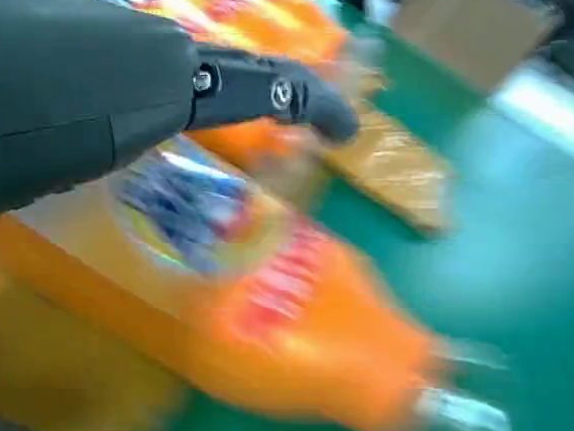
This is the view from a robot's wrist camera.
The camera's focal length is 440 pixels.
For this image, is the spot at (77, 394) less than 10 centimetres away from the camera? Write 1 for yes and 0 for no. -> 0
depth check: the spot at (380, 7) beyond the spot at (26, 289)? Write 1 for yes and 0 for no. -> 1
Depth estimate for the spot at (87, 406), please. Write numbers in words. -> eighteen centimetres
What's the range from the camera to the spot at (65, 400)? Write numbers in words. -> seventeen centimetres
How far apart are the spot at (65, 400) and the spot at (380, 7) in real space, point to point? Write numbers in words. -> seventy-nine centimetres
